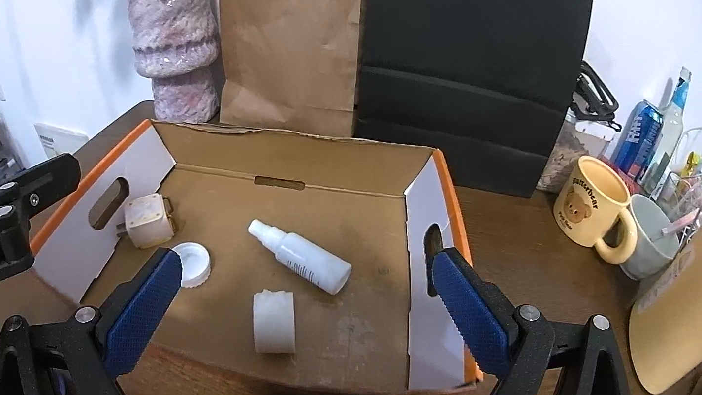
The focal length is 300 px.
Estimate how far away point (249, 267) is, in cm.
25.0
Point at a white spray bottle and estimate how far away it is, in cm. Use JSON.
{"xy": [303, 256], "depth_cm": 23.2}
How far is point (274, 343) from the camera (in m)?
0.161
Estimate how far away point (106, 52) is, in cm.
52.9
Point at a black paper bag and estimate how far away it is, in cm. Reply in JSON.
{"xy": [469, 43], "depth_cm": 25.9}
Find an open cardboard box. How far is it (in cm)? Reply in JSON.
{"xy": [447, 201], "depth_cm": 22.8}
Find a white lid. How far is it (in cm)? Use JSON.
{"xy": [190, 264], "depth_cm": 23.3}
